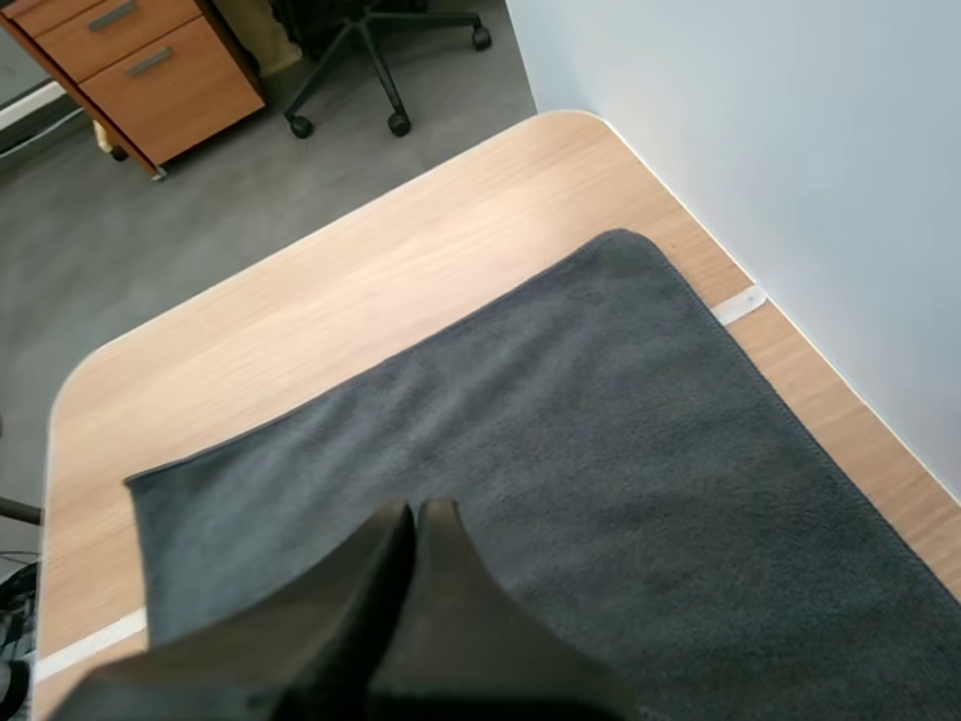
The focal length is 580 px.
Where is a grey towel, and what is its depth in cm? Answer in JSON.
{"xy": [641, 488], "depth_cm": 26.9}
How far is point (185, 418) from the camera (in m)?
0.382
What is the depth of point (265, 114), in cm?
195.5
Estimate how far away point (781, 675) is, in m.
0.223
